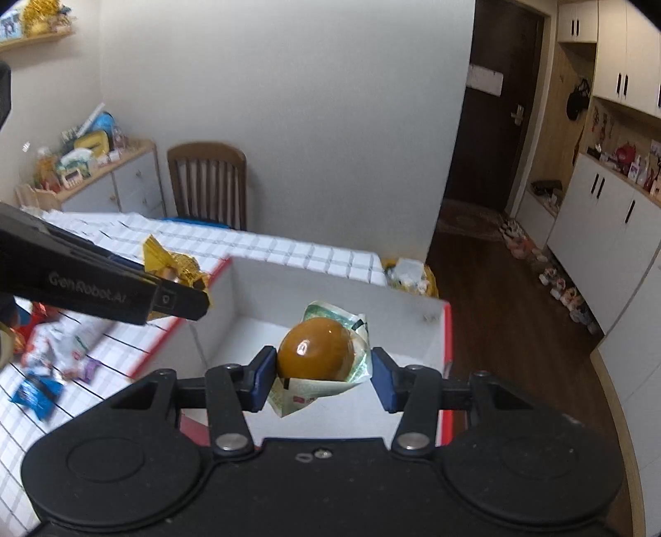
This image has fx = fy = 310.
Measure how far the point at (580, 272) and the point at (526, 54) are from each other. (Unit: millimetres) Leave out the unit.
1766
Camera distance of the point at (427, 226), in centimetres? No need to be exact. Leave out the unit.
114
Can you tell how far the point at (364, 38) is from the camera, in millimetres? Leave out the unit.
754
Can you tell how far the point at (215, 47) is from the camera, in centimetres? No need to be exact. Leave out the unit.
81
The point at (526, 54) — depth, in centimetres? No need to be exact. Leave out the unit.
153
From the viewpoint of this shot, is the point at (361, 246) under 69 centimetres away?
No
